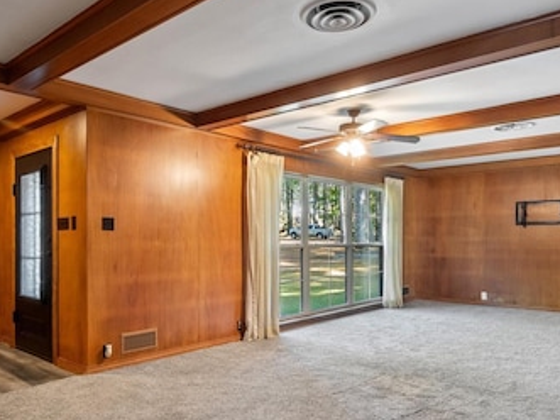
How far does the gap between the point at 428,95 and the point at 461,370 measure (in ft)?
7.91

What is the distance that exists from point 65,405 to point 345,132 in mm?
3327

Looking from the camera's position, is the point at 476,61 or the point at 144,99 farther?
the point at 144,99

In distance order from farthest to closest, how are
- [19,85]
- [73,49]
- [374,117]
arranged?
[374,117] > [19,85] > [73,49]

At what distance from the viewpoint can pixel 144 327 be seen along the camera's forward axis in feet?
14.9

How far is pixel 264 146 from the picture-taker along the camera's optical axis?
19.5ft

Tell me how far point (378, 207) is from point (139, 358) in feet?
16.1

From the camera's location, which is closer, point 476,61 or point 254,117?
point 476,61

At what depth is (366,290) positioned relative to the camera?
309 inches

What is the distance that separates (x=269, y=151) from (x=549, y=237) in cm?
474

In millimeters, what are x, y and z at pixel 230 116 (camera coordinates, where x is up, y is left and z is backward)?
(873, 466, -4659)

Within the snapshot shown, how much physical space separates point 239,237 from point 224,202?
1.49ft

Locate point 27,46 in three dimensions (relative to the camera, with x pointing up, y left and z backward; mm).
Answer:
(1056, 1640, -3212)

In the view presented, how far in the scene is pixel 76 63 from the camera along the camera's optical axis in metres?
3.08

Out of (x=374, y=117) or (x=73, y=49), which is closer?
(x=73, y=49)

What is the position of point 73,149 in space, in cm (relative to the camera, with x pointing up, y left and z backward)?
(53, 183, -435)

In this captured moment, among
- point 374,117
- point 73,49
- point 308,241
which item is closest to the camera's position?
point 73,49

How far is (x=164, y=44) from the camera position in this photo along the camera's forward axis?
10.5ft

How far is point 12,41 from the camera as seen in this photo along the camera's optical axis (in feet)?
10.3

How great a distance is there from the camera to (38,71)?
3257 mm

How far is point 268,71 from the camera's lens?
375 cm

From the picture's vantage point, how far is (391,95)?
4348mm

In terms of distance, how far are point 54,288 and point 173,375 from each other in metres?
1.43
